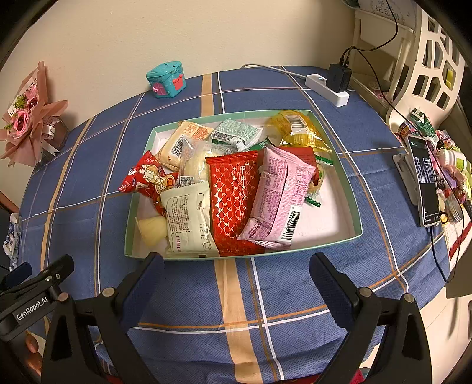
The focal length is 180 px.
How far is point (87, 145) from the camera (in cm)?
36.1
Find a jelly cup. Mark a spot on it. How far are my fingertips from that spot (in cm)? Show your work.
Where the fingertips would meet: at (236, 252), depth ≈ 12.9 cm
Jelly cup: at (152, 230), depth ≈ 19.8 cm
Ahead = object depth - fingertip depth = 19.8 - 12.9 = 6.9 cm
Right of the fingertips ≈ -10.0 cm
Down from the fingertips ≈ -0.3 cm
Total distance = √(ahead² + right² + down²) = √(6.9² + (-10.0)² + (-0.3)²) = 12.2 cm
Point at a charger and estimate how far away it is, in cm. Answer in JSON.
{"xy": [330, 86], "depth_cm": 31.1}
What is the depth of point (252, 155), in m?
0.205
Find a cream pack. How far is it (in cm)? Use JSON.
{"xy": [188, 224], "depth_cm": 19.9}
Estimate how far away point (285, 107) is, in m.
0.327
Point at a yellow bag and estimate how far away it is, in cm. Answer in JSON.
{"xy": [298, 130], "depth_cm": 21.3}
